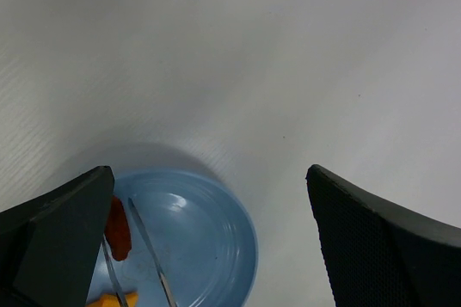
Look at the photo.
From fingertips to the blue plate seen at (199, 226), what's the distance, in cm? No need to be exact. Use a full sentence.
The gap from the gripper tips to the blue plate is around 17cm.

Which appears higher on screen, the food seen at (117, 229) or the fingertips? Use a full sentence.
The fingertips are higher in the picture.

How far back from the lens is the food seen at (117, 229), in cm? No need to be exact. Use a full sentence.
The food seen at (117, 229) appears at a camera distance of 26cm.

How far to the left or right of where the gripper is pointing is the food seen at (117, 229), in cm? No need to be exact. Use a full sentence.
Seen from the wrist camera, the food seen at (117, 229) is offset from the fingertips by 7cm left.

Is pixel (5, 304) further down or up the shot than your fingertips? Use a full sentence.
In the shot, pixel (5, 304) appears further down.

